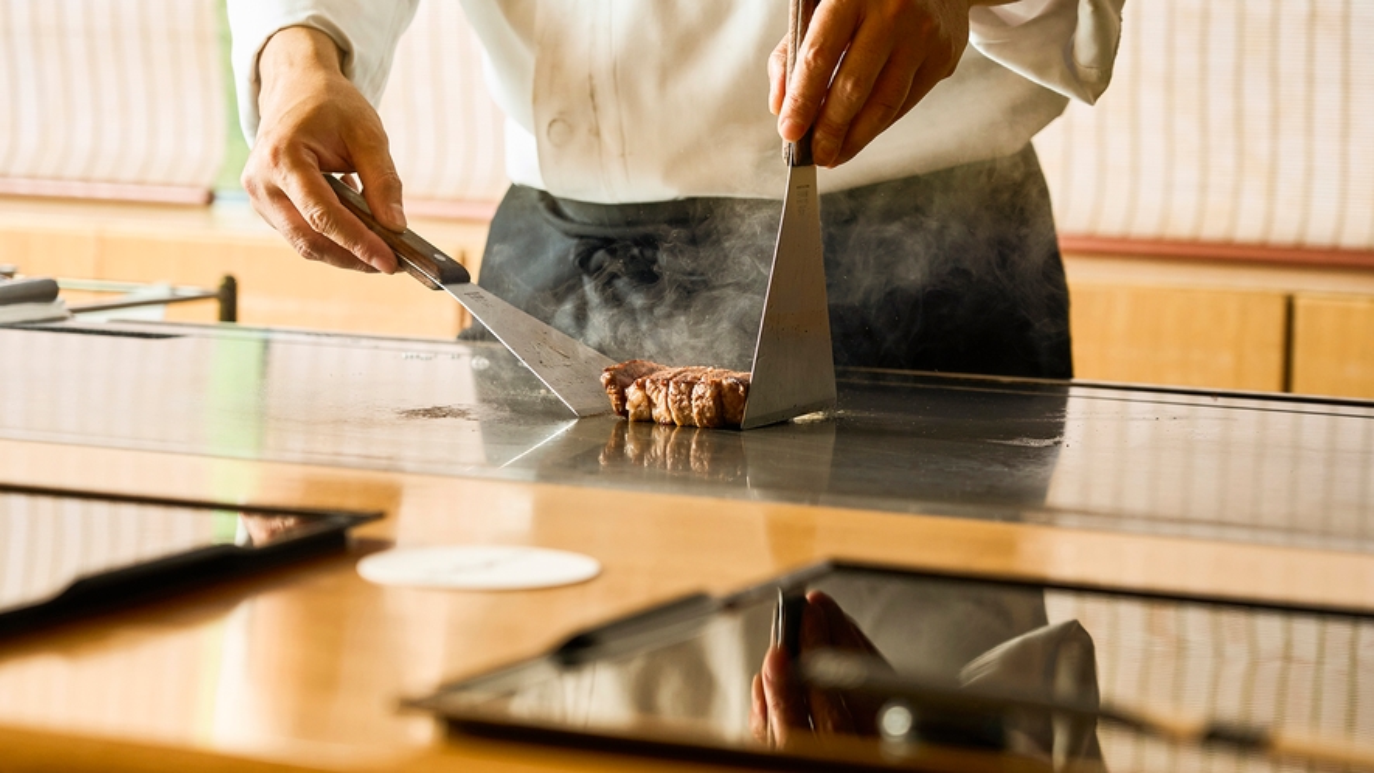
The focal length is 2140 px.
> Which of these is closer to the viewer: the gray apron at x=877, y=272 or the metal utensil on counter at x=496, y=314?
The metal utensil on counter
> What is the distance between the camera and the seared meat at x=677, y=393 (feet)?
4 ft
